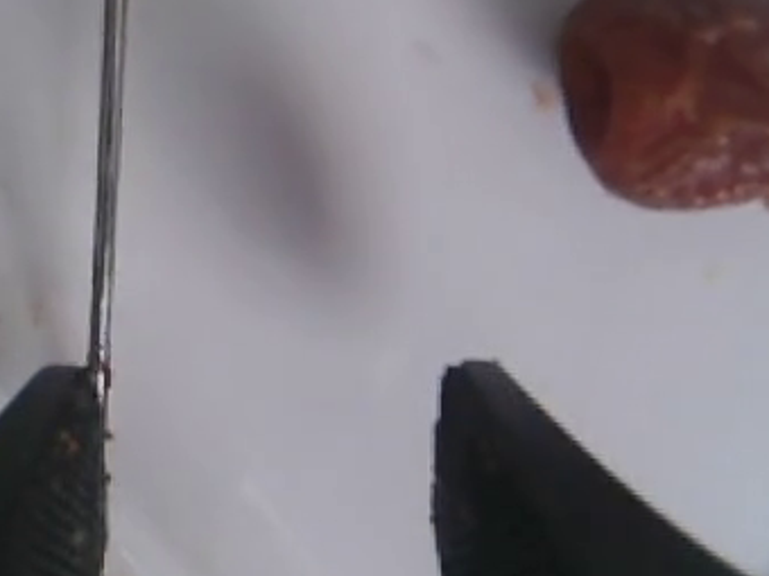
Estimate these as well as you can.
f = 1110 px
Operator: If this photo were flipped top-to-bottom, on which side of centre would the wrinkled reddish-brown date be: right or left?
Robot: right
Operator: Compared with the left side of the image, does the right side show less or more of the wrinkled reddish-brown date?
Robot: more
